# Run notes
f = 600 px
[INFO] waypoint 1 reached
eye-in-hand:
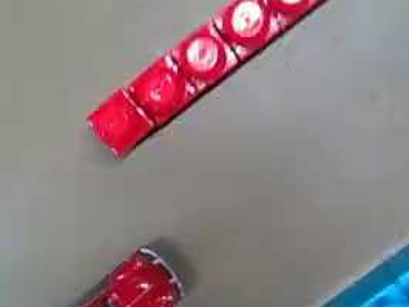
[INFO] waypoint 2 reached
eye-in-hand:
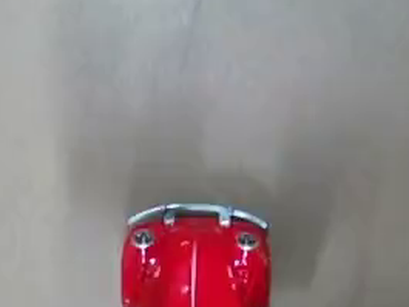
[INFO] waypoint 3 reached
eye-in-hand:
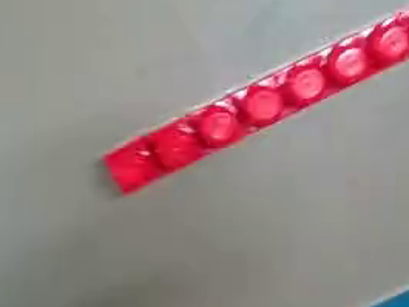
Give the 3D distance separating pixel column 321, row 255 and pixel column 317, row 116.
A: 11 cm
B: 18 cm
A
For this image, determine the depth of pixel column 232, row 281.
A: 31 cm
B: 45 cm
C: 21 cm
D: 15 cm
B
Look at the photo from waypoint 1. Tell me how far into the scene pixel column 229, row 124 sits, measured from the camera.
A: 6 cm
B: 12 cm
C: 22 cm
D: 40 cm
D
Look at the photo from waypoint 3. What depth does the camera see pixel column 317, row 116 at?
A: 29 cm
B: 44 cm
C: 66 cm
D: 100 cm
B
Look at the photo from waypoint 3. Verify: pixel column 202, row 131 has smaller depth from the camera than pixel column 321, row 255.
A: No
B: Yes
B
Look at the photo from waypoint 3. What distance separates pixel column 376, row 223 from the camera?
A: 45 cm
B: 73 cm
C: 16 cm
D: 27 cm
A
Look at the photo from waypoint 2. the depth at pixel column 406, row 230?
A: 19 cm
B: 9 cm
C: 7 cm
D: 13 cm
A
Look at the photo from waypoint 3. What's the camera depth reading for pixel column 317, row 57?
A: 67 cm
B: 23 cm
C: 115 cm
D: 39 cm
D
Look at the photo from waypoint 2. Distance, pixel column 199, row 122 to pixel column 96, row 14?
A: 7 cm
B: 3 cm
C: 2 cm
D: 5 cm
D
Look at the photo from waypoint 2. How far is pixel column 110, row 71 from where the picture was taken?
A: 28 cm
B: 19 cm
B
